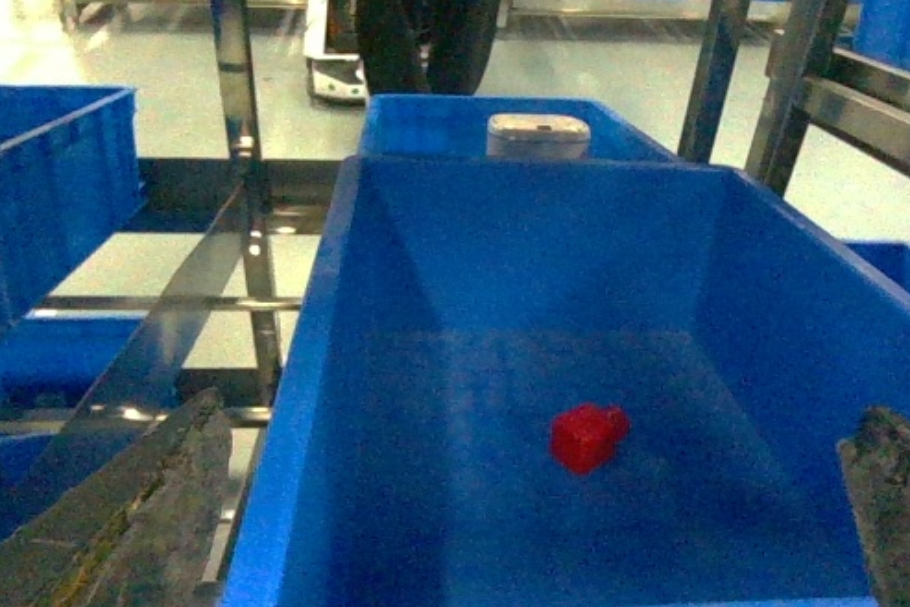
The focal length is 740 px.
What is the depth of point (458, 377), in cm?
64.1
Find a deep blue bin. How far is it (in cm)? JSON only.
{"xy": [563, 576], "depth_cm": 45.9}
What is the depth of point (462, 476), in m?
0.531
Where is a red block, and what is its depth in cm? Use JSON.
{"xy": [589, 430], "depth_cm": 52.8}
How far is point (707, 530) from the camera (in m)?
0.494
